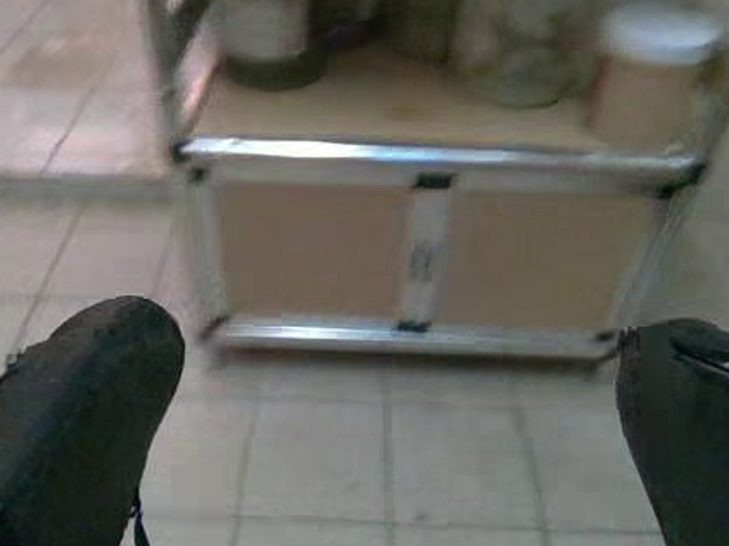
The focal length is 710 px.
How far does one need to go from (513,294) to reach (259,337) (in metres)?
0.343

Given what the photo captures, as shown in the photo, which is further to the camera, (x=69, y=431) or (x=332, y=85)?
(x=332, y=85)

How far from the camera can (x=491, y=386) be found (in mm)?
1014

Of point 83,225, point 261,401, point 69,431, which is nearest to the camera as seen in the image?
point 69,431

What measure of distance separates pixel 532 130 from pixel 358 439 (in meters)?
0.452

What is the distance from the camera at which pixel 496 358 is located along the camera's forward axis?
3.442 feet

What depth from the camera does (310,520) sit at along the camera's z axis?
0.852 metres

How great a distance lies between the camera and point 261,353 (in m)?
1.037

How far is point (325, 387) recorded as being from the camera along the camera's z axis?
0.997m

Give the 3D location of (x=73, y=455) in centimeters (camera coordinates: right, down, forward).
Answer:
(-2.8, 1.8, 6.7)

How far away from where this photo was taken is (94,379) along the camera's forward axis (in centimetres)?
7.3

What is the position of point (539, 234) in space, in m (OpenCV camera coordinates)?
(0.213, -0.047, 0.865)

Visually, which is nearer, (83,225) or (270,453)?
(270,453)

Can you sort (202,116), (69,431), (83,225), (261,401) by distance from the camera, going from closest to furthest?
(69,431), (202,116), (261,401), (83,225)

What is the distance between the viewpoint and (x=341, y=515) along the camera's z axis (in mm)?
860

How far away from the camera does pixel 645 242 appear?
0.874m

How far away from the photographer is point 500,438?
3.123ft

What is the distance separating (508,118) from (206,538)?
0.620 meters

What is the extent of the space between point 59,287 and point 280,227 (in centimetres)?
46.8

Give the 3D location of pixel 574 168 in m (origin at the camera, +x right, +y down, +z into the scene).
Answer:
(0.238, -0.118, 0.812)

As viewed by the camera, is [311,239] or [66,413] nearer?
[66,413]

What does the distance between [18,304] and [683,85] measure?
966 millimetres

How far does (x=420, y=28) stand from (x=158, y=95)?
37.1 cm
